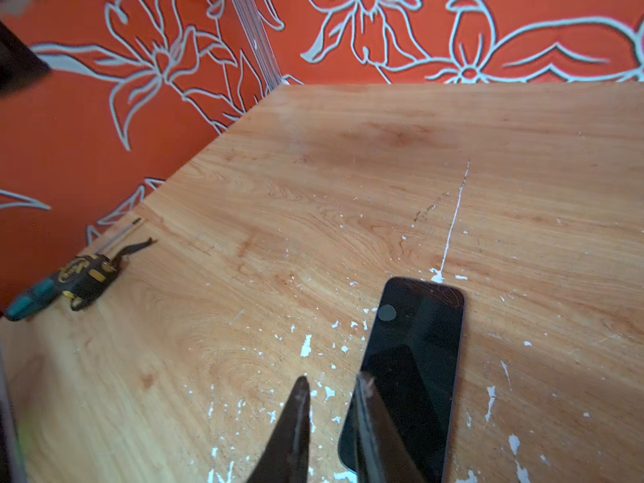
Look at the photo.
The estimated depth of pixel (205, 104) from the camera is 0.65 m.
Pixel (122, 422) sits 0.28 m from the camera.
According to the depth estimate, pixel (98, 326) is 0.37 m from the camera.
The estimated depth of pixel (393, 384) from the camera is 0.21 m.
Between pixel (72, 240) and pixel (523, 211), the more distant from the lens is pixel (72, 240).
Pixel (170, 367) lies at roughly 0.30 m from the camera.
